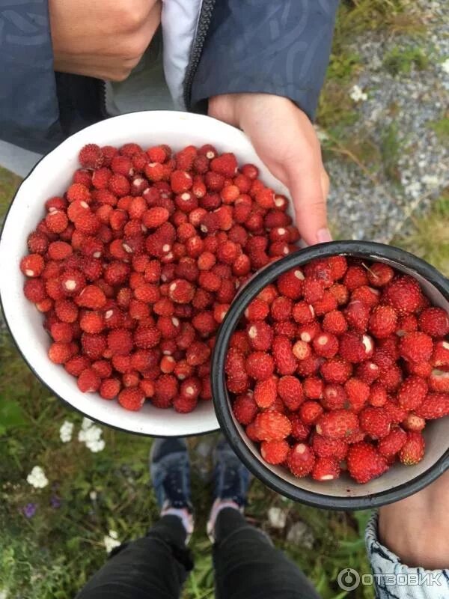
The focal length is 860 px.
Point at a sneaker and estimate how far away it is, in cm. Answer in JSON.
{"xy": [172, 479], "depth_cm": 162.1}
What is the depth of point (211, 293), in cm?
119.4
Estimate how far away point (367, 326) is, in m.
1.089
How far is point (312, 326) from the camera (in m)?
1.086
